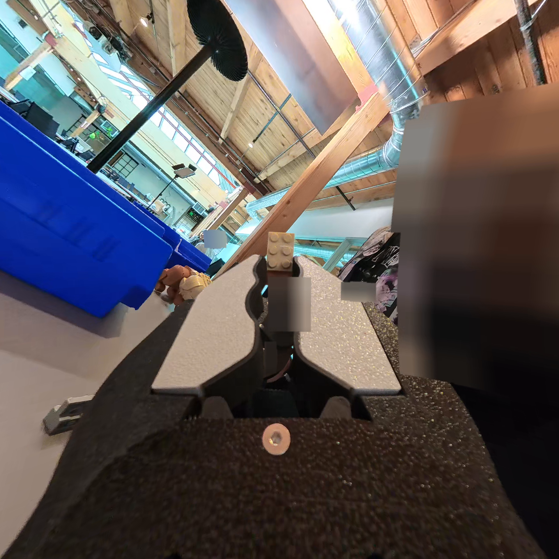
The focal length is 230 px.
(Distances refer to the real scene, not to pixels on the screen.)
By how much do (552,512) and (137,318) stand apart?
1.371 feet

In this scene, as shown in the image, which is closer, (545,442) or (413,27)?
(545,442)

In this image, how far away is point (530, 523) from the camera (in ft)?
0.556

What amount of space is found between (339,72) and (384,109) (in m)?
0.520

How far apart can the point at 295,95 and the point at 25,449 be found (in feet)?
8.169

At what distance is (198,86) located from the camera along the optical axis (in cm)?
460.9

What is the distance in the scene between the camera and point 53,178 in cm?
18.7

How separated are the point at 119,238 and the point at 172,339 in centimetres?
19.3

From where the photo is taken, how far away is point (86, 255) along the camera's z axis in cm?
21.4

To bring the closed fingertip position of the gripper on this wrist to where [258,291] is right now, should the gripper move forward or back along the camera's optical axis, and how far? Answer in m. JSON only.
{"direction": "back", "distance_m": 0.039}

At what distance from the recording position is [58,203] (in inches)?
7.63

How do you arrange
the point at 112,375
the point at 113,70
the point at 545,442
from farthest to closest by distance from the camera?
the point at 113,70 → the point at 545,442 → the point at 112,375

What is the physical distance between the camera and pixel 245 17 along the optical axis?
1.705 meters

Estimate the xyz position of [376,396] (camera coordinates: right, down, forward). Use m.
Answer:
(0.025, 0.031, 0.062)

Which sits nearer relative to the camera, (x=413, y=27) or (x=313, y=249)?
(x=413, y=27)

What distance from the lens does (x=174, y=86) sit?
1.284m

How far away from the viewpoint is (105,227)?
0.211 metres

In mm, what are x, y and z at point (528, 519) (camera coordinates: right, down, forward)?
(182, 175, 171)

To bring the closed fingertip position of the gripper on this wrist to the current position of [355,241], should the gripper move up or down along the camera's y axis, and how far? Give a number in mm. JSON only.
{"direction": "up", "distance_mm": 556}

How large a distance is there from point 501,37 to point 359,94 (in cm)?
92.6

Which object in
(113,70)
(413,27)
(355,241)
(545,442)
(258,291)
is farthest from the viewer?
(113,70)

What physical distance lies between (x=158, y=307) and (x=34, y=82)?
24.205 feet

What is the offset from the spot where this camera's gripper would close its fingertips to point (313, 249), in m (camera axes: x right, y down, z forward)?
(0.716, -0.630, 4.845)

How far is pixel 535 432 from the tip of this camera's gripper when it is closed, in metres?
0.274

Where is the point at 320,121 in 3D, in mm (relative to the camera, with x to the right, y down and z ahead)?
(375, -1425, 2119)

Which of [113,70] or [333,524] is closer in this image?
[333,524]

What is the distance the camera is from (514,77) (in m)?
1.660
